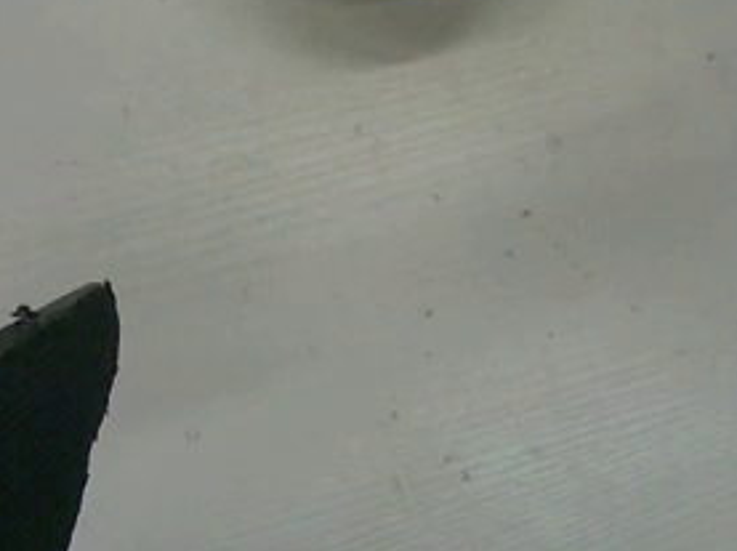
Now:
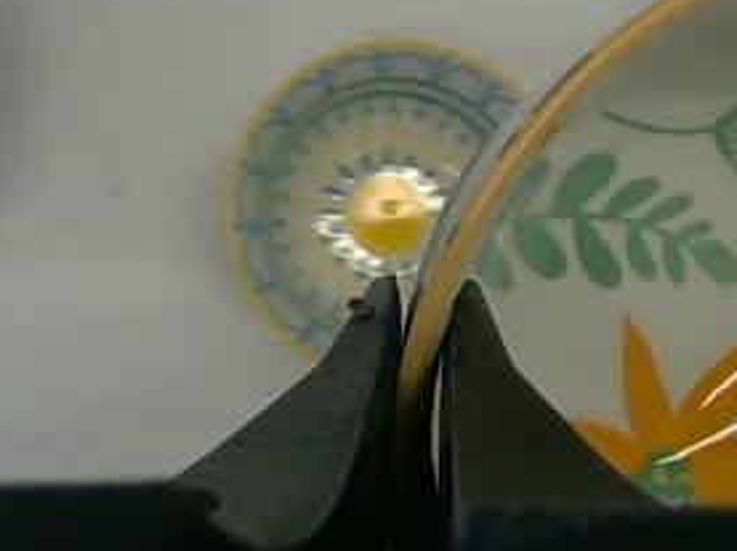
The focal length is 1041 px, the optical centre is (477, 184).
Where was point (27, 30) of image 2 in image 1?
out of view
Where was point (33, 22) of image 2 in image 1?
out of view
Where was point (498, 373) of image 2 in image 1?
on the gripper
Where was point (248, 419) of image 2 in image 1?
on the gripper
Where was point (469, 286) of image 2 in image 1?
on the gripper
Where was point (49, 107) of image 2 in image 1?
out of view
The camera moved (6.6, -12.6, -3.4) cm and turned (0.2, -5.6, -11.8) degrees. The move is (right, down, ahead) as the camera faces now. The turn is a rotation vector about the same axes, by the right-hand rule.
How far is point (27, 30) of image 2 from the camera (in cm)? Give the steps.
In image 1: out of view, so can't triangulate
Depth ≈ 39.6 cm
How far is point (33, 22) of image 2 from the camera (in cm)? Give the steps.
In image 1: out of view, so can't triangulate
Depth ≈ 39.7 cm
